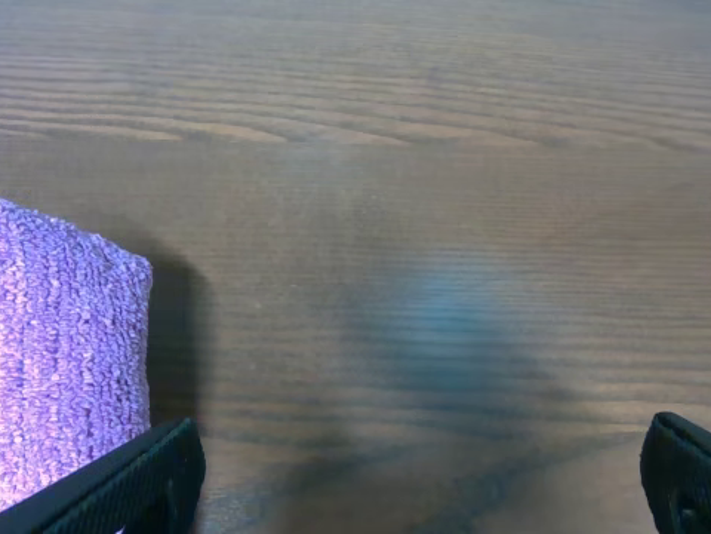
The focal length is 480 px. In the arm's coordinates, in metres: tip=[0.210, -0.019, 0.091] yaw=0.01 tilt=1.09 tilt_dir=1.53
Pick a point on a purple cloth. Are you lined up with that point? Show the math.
Purple cloth: at (43, 289)
Where the gripper would land if it went straight down: (383, 520)
Gap right in the image ≈ -0.106 m
Gap up in the image ≈ 0.046 m
Image right, in the arm's axes = (cos(yaw), sin(yaw)) = (cos(0.01), sin(0.01)) = (1.000, 0.010)
Image up, in the arm's axes = (-sin(yaw), cos(yaw)) = (-0.010, 1.000)
Move = gap right × image right + gap up × image up = -0.106 × (1.000, 0.010) + 0.046 × (-0.010, 1.000) = (-0.106, 0.045) m
Target = tip + move = (0.210, -0.019) + (-0.106, 0.045) = (0.104, 0.026) m
Length of the move = √((-0.106)² + 0.045²) = 0.115 m
Lined up (within 0.02 m)? 0.115 ≥ 0.02, so no
